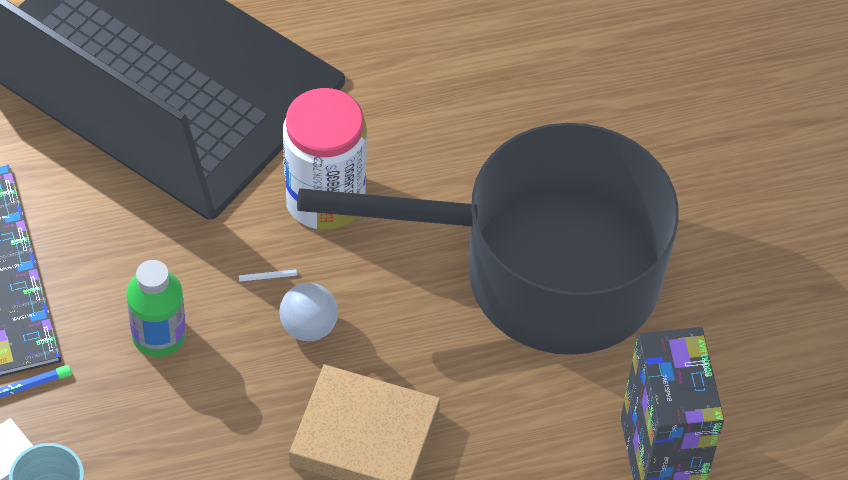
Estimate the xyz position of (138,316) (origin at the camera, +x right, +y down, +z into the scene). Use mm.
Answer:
(-271, 73, 2299)

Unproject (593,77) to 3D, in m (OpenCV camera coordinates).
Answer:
(0.179, -0.172, 2.559)

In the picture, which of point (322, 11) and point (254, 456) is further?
point (322, 11)

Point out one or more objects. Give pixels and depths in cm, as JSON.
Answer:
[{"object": "bottle", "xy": [156, 310], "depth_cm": 228.8}]

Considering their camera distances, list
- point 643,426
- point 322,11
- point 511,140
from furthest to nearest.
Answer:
1. point 322,11
2. point 511,140
3. point 643,426

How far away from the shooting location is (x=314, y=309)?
232.7 cm

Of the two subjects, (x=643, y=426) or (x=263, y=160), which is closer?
(x=643, y=426)

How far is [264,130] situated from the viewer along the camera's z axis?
2.492 meters

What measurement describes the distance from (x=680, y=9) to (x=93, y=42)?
0.629m

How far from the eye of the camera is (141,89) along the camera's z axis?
2267mm

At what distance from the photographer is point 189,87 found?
8.261 ft

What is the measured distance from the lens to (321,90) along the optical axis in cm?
236.3

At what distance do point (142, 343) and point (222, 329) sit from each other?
8.3 centimetres

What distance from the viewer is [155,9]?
2.574 metres

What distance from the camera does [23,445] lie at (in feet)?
7.355

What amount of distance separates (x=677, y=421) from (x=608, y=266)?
1.010 ft

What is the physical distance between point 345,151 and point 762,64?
507mm

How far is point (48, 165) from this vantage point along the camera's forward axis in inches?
97.40
